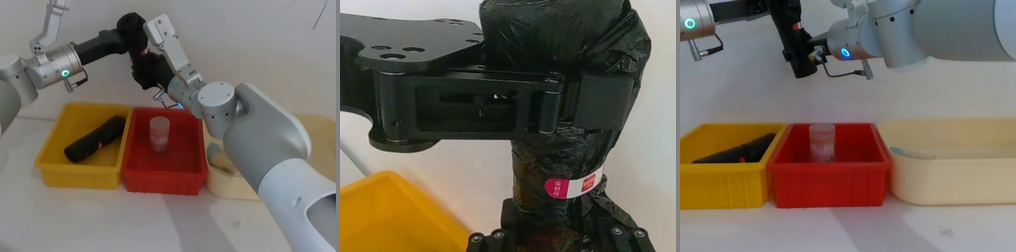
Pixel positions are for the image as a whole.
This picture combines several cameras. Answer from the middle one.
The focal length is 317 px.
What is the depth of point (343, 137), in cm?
46.1
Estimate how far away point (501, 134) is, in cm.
11.0
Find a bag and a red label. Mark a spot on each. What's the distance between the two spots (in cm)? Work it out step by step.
Bag: at (558, 156), depth ≈ 13.3 cm
Red label: at (570, 185), depth ≈ 14.2 cm
Offset across the image ≈ 1.5 cm
Depth offset = 14.2 − 13.3 = 0.9 cm
Distance = √(offset across the image² + depth offset²) = √(1.5² + 0.9²) = 1.7 cm
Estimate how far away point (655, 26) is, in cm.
18.3
